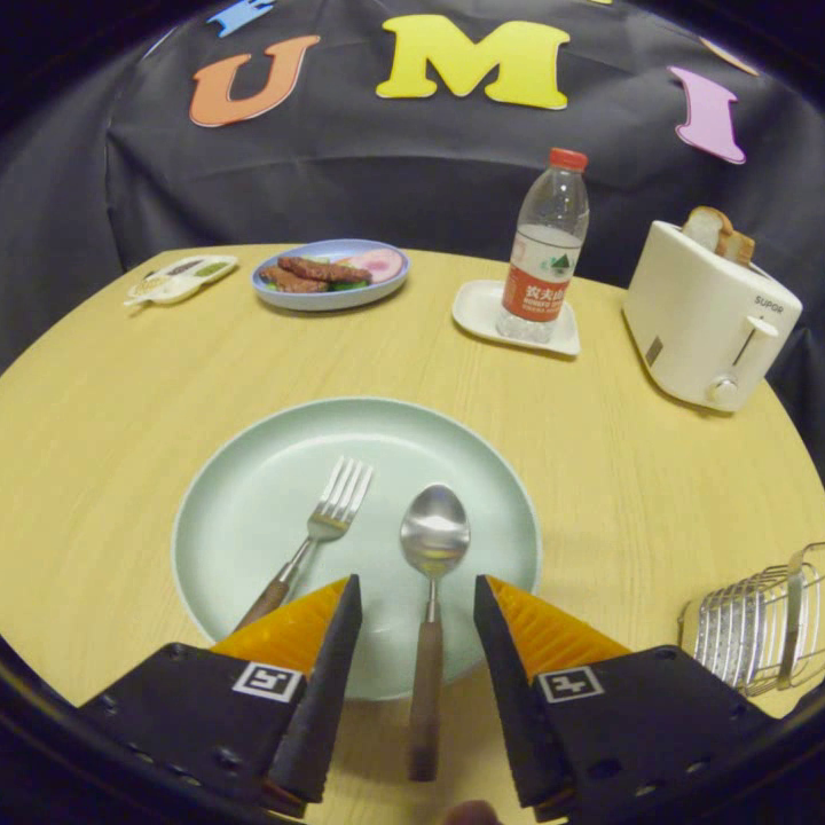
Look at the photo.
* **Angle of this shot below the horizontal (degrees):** 48
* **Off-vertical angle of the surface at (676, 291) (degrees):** 2
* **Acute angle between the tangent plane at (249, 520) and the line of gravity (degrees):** 85
